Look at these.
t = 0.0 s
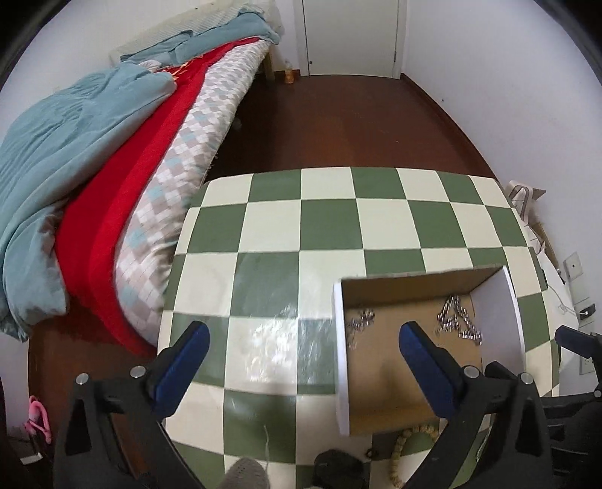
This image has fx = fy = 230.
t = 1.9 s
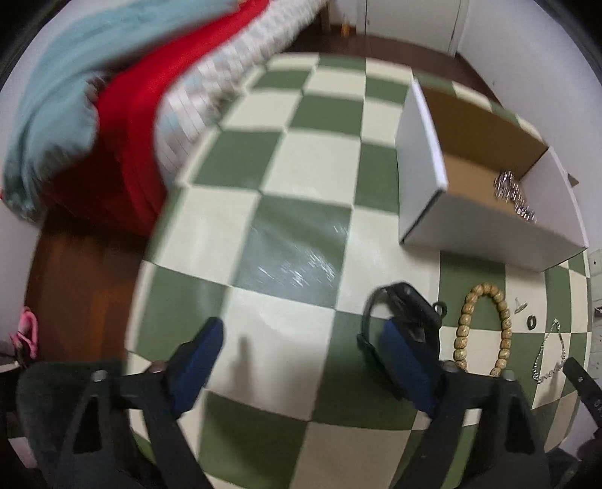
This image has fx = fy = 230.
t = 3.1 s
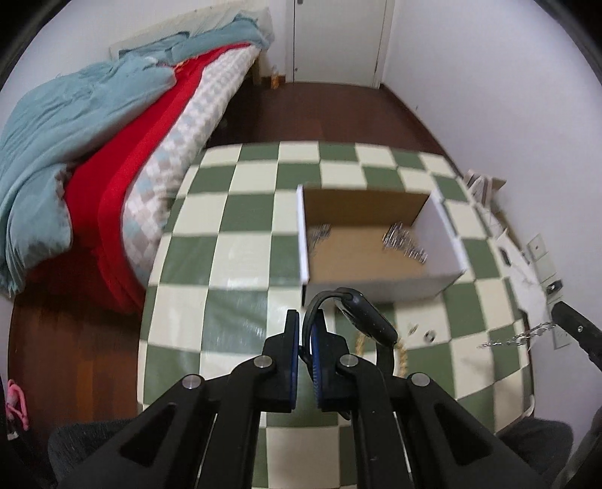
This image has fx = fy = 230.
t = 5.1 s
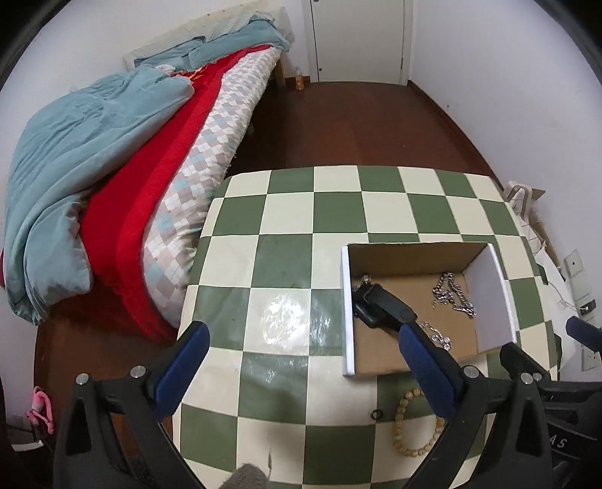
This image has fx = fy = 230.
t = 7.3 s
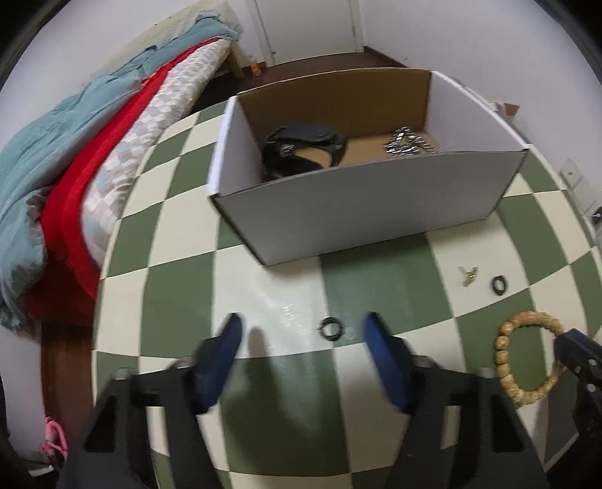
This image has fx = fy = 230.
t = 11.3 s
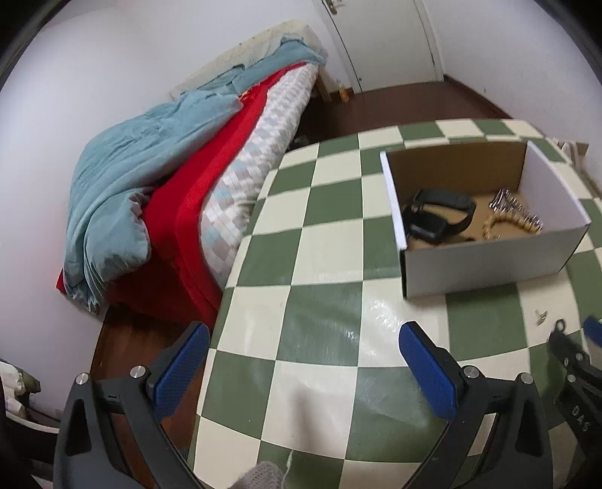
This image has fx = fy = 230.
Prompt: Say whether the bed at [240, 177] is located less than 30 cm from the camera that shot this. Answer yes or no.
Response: no

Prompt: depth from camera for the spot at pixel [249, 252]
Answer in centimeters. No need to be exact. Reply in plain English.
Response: It's about 29 cm away.

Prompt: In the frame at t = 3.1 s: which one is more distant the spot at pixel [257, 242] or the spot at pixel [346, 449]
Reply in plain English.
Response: The spot at pixel [257, 242] is the more distant one.

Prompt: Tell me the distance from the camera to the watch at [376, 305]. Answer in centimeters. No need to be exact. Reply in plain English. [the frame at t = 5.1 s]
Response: Around 20 cm.

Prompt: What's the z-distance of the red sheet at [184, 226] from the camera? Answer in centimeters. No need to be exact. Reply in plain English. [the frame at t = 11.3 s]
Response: About 35 cm.

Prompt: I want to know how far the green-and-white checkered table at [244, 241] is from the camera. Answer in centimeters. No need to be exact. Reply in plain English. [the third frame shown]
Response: 30 cm, roughly.

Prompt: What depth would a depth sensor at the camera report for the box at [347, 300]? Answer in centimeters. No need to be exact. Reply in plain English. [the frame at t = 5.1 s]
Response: I'd say 19 cm.

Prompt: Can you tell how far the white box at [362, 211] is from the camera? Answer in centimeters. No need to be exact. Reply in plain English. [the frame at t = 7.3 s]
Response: About 11 cm from the camera.

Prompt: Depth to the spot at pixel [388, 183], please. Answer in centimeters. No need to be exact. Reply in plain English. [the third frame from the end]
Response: The depth is 35 cm.

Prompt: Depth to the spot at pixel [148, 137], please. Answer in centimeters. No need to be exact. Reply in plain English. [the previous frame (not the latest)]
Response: Depth: 34 cm.

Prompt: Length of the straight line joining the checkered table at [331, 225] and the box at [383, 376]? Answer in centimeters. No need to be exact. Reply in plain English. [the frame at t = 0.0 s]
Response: Close to 18 cm.

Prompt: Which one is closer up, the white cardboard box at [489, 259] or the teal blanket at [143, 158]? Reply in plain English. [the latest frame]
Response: The white cardboard box is nearer.

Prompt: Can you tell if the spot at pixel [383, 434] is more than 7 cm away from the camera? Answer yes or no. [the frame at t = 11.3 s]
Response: yes

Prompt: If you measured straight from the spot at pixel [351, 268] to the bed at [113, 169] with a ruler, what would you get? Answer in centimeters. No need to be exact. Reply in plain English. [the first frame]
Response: Straight line: 48 cm.

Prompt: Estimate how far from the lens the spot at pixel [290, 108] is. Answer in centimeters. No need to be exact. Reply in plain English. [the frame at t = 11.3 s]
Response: Depth: 69 cm.

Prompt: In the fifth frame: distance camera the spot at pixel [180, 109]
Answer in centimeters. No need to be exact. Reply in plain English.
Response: About 45 cm from the camera.

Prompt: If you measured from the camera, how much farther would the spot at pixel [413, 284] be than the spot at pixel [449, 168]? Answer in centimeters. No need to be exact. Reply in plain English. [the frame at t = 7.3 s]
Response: by 4 cm

